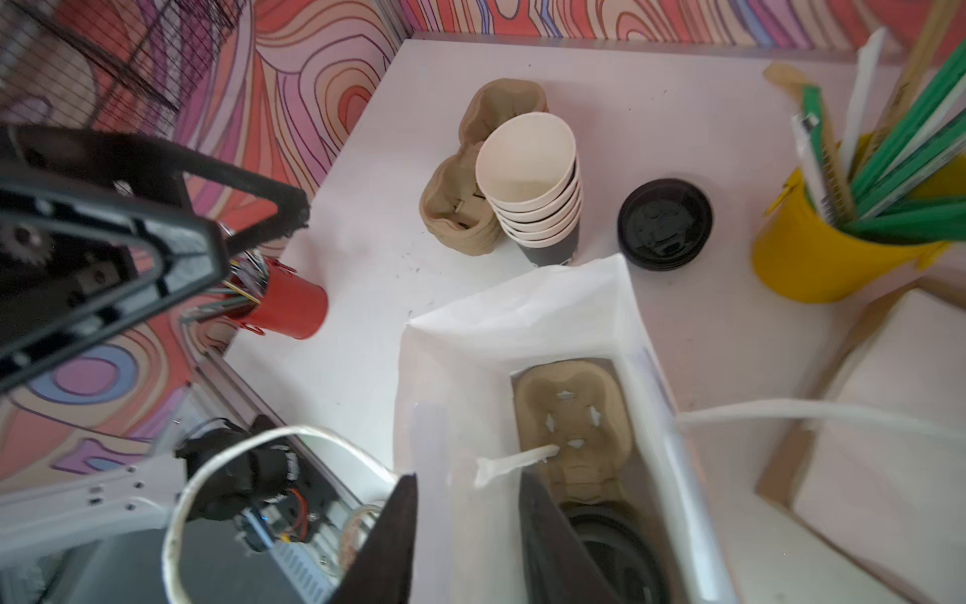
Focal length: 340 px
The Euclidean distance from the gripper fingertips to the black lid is 39.5 cm.
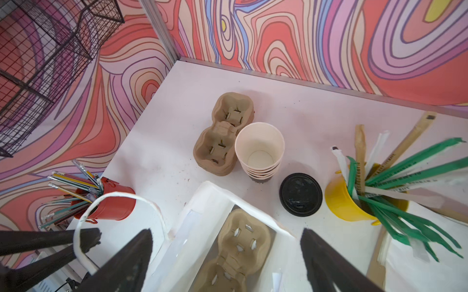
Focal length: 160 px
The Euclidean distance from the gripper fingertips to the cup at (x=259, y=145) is 31.0 cm.
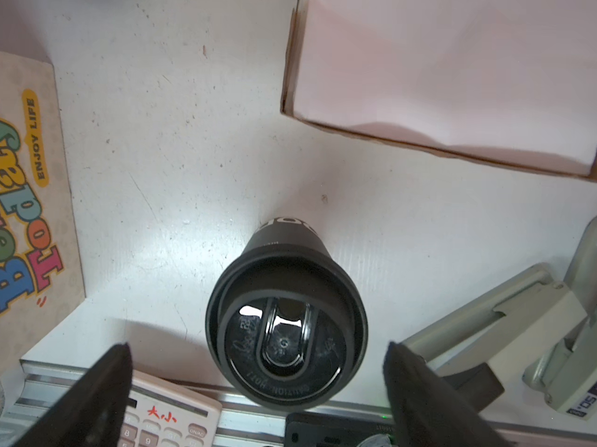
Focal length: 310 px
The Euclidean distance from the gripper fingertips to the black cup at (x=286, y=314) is 6.8 cm.
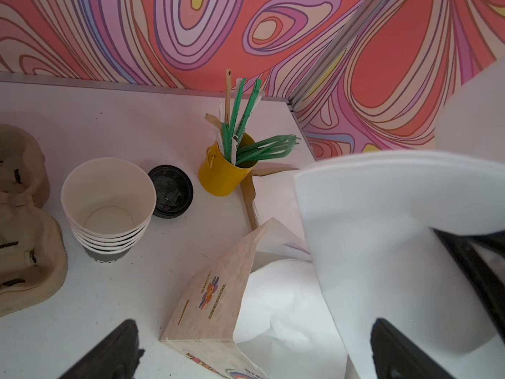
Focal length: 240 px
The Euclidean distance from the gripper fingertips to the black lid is 41.1 cm.
